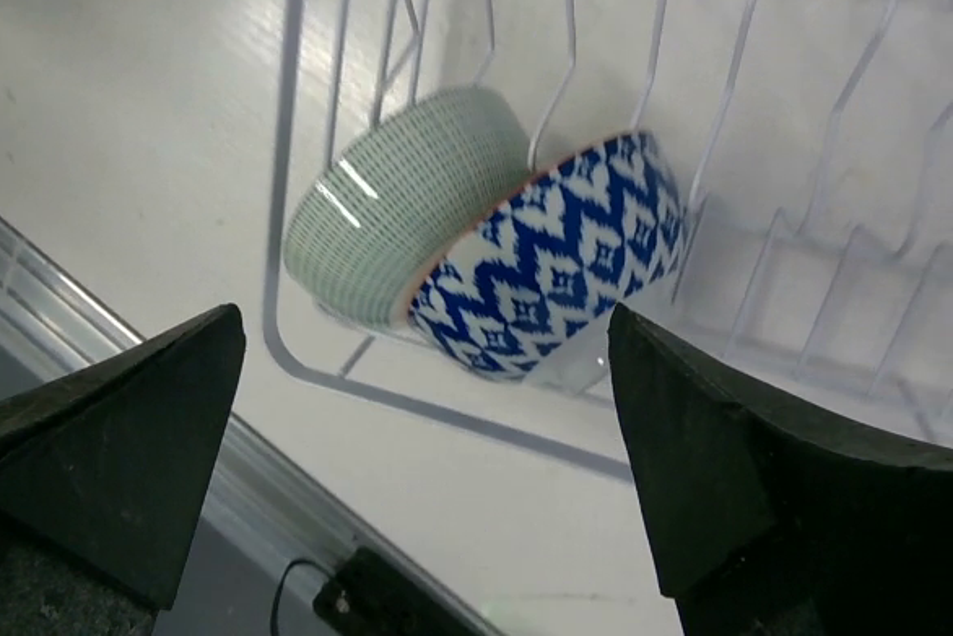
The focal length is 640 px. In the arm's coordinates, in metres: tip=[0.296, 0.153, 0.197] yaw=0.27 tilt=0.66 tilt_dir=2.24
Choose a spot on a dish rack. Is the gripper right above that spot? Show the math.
Dish rack: pixel (748, 8)
Where the gripper would land: (481, 256)
Gap right in the picture ≈ 0.084 m
Gap up in the picture ≈ 0.081 m
Picture right, in the arm's axes = (cos(yaw), sin(yaw)) = (cos(0.27), sin(0.27)) = (0.964, 0.267)
Picture up, in the arm's axes = (-sin(yaw), cos(yaw)) = (-0.267, 0.964)
Move = gap right × picture right + gap up × picture up = 0.084 × (0.964, 0.267) + 0.081 × (-0.267, 0.964) = (0.059, 0.101) m
New position = tip + move = (0.296, 0.153) + (0.059, 0.101) = (0.355, 0.254) m
Length of the move = √(0.059² + 0.101²) = 0.117 m
Lined up (within 0.02 m)? 0.117 ≥ 0.02, so no
